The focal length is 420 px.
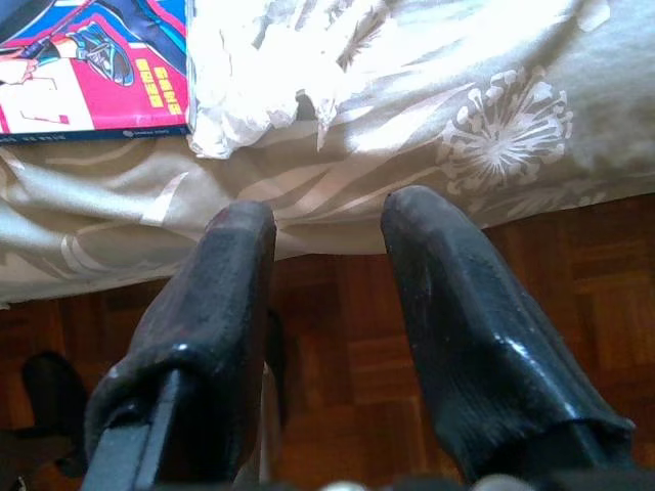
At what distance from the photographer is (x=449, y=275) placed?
0.210 feet

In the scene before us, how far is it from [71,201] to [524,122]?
0.277 meters

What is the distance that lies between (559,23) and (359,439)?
65.9 cm

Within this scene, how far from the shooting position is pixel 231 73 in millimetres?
225

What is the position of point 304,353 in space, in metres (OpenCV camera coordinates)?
(-0.037, 0.190, 0.693)

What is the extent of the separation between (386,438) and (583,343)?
14.87 inches

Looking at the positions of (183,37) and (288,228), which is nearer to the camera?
(183,37)

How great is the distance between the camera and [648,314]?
0.708 meters

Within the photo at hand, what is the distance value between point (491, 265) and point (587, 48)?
0.847 ft

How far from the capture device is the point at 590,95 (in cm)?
25.7

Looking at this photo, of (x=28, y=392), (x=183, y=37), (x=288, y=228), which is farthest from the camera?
(x=28, y=392)

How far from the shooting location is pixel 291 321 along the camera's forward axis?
0.691 metres

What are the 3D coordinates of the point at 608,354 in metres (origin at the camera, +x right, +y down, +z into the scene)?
(0.488, 0.198, 0.708)

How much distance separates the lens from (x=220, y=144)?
22.9 centimetres

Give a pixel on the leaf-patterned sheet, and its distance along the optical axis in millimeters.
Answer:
(430, 101), 245 millimeters

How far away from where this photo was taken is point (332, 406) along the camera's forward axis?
69.5cm

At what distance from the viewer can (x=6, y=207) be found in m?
0.240

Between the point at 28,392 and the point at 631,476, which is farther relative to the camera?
the point at 28,392
